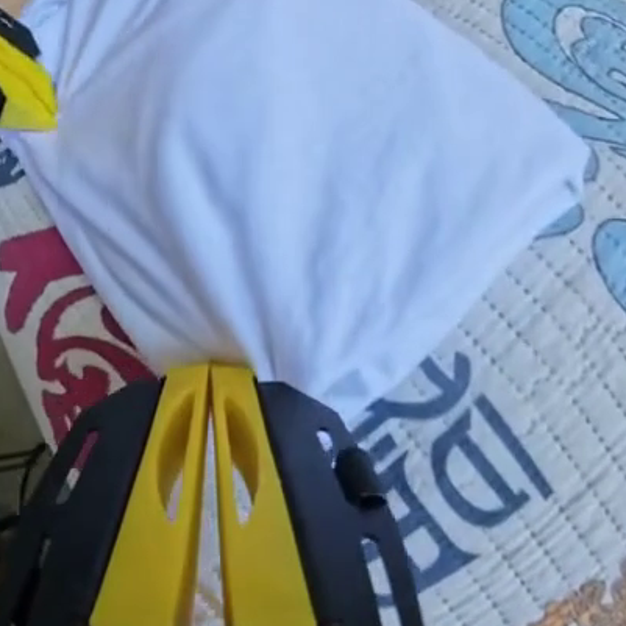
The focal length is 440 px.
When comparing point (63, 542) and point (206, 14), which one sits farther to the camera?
point (206, 14)

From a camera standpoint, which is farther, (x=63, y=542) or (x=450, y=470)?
(x=450, y=470)

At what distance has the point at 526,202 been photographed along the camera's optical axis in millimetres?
124

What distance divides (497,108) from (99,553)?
15.9 centimetres

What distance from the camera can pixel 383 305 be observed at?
129 millimetres

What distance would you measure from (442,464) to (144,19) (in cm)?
22.1

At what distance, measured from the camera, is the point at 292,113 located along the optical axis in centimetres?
14.5

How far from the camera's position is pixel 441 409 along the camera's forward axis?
121 millimetres

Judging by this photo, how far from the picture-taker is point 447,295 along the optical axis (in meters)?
0.126

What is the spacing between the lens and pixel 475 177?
12.9 cm

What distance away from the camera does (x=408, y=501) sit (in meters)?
0.118

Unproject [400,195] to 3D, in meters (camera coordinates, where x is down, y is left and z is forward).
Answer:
(-0.036, -0.027, 0.134)

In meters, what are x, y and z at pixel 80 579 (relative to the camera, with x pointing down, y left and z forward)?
(0.041, 0.035, 0.053)

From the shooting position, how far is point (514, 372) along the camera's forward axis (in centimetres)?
12.1

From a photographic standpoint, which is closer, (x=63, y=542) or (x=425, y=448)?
(x=63, y=542)

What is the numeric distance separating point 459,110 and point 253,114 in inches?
2.67

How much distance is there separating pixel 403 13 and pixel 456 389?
0.438 feet

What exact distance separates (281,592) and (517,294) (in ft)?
0.333

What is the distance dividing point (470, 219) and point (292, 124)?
0.214 ft

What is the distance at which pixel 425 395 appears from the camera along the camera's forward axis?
12.3 centimetres

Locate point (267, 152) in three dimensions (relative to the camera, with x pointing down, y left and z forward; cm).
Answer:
(-5.3, 1.3, 14.3)
